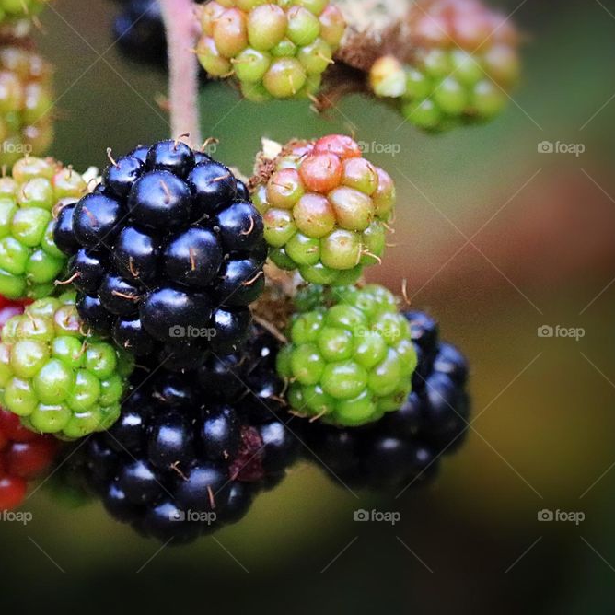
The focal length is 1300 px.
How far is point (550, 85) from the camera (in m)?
0.135
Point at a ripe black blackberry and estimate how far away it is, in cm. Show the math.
Pixel: (167, 255)
Opposite edges: (132, 151), (202, 358)
Apparent span = √((202 - 132)² + (358 - 151)²) = 219 px
Actual span ≈ 1.8 cm
Distance = focal length · actual span / apparent span = 1300 · 1.8 / 219 = 10.7 cm
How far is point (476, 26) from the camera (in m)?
0.132
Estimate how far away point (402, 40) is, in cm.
13.0
